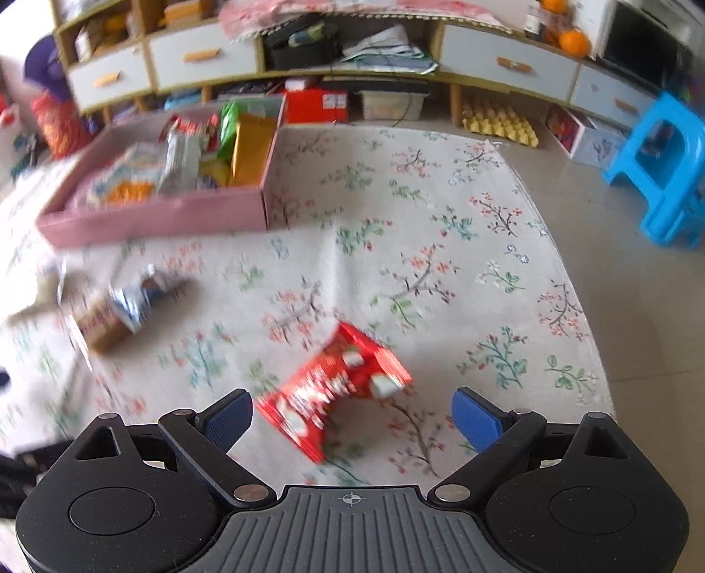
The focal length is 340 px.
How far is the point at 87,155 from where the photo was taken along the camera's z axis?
30.6cm

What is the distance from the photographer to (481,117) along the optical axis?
3.502 feet

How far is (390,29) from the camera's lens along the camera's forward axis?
835 millimetres

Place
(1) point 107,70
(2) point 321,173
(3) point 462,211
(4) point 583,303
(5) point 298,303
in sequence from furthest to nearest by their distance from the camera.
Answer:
(1) point 107,70
(4) point 583,303
(2) point 321,173
(3) point 462,211
(5) point 298,303

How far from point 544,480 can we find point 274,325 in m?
0.197

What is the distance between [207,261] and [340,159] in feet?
0.584

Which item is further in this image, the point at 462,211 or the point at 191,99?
the point at 191,99

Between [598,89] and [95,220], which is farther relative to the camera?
[598,89]

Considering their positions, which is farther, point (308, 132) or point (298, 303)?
point (308, 132)

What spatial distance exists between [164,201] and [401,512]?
0.273 metres

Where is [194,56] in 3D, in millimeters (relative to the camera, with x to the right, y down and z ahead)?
(-495, -737, 824)

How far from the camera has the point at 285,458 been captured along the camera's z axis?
0.174m

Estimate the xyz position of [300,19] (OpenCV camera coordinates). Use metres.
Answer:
(-0.148, -0.775, 0.763)

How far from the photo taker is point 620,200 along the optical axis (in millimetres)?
923

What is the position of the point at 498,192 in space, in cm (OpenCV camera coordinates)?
(15.1, -9.9, 32.6)

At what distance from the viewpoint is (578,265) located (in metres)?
0.723

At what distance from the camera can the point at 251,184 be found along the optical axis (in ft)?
0.918

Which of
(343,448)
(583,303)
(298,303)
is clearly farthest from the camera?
(583,303)

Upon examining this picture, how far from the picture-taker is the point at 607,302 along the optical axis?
0.657m

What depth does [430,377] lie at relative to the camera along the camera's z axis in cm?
20.6

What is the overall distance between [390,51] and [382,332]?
96.9 centimetres

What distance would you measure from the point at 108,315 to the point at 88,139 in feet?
4.838

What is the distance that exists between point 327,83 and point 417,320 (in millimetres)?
981
